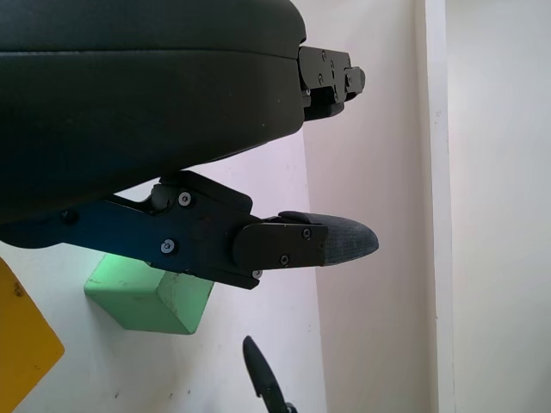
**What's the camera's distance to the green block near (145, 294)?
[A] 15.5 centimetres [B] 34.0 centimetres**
A

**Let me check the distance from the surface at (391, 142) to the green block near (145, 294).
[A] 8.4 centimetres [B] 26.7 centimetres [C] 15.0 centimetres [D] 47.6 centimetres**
D

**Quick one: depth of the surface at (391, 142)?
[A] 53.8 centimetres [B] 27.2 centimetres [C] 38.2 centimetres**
A

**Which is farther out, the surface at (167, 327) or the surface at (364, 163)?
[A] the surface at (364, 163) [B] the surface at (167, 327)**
A

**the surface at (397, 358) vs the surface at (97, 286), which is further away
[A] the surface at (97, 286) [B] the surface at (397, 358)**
B

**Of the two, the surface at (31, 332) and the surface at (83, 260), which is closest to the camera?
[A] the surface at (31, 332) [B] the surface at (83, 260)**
A

